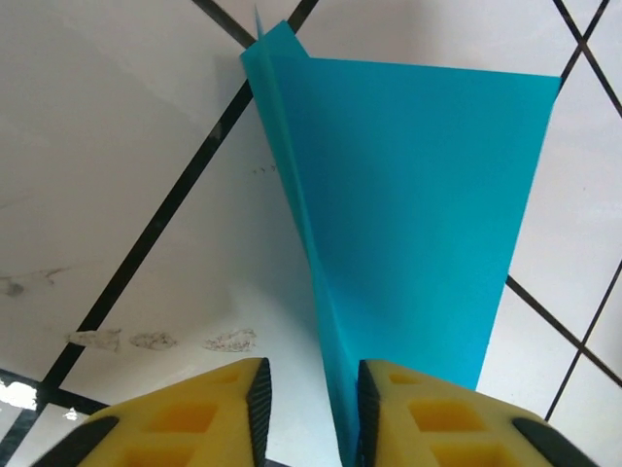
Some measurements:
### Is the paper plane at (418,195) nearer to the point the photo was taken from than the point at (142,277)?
nope

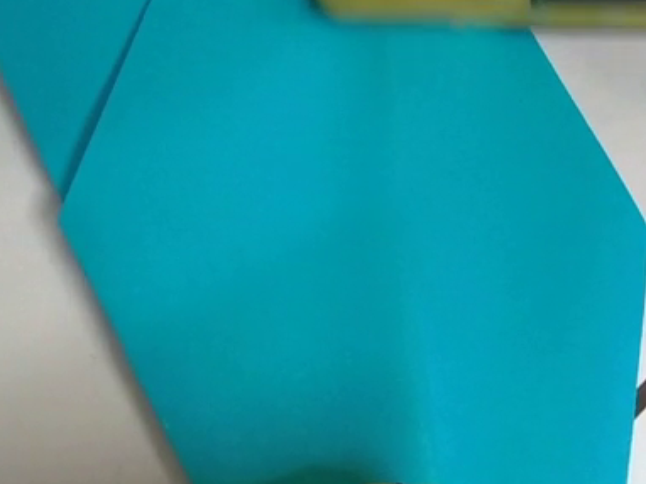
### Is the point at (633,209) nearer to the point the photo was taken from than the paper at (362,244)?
nope

